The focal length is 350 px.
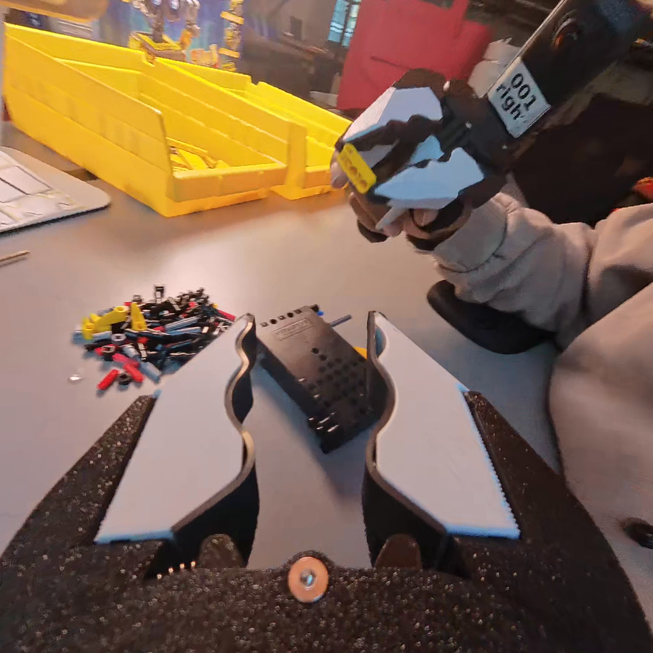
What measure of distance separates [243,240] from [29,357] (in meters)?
0.25

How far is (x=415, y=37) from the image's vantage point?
926 mm

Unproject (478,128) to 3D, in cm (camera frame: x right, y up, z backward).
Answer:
(10.2, 13.1, -25.4)

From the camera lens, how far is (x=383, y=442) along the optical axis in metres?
0.08

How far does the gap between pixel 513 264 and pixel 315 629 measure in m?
0.38

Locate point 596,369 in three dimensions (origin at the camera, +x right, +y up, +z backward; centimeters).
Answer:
(22.9, -3.9, -30.1)

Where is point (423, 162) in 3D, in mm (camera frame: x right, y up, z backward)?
(54, 89, -206)

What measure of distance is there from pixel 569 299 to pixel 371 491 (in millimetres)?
403

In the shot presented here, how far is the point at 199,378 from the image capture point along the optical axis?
0.10 metres

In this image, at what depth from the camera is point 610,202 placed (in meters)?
1.01

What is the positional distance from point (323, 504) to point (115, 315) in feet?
0.61

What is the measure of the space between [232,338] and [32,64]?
472 millimetres

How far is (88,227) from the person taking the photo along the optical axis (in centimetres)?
33.9

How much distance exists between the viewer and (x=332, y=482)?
0.20 meters

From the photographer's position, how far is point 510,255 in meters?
0.35

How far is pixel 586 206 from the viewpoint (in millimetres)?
1063

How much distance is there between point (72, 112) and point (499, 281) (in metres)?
0.48

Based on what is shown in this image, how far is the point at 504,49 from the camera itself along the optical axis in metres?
0.81
